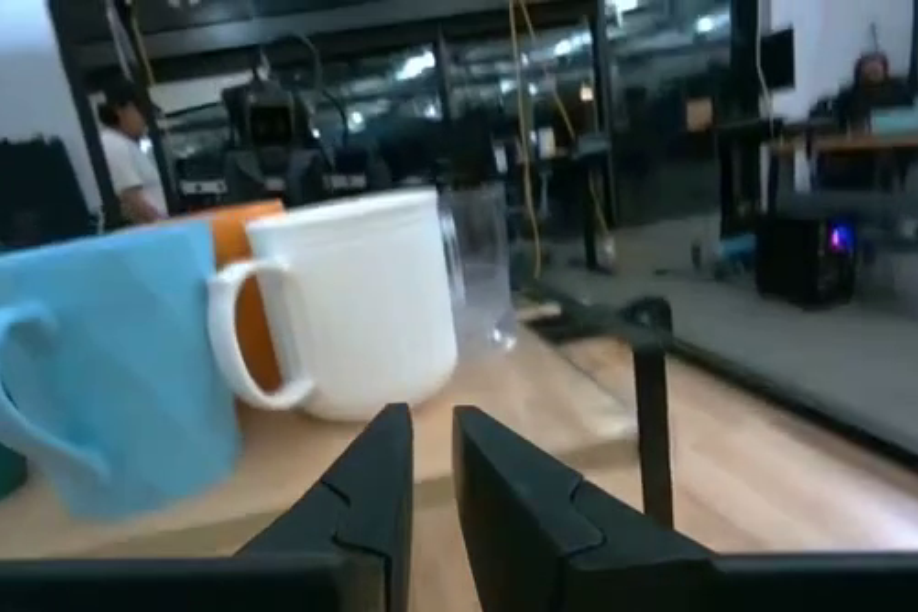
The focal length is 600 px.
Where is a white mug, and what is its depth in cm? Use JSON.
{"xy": [349, 255], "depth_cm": 23.0}
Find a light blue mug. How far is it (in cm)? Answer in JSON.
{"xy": [85, 376], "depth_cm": 19.5}
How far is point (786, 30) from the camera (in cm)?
354.3
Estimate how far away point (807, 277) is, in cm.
313.9
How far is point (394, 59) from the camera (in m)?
4.234
